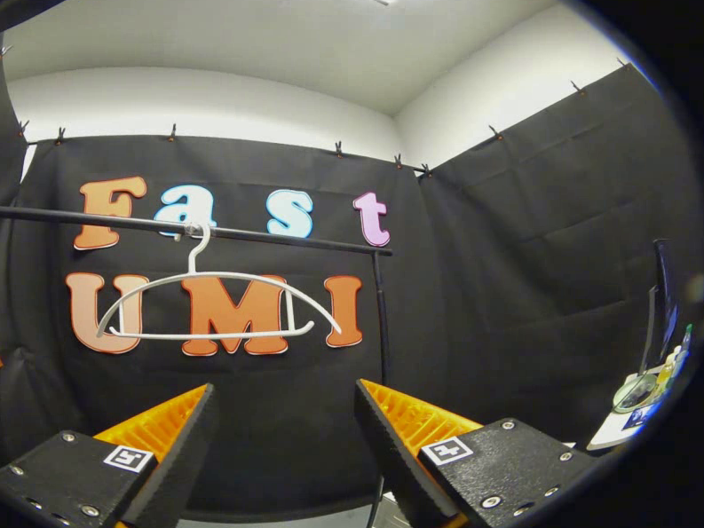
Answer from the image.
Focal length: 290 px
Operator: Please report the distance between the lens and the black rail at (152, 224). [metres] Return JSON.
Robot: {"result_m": 0.34}
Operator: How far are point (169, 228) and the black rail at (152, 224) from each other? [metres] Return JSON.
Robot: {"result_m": 0.03}
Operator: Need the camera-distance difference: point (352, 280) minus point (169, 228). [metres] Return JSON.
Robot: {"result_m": 0.85}
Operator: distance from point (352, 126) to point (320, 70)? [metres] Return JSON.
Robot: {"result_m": 0.62}
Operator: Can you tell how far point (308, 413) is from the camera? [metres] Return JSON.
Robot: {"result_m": 0.97}
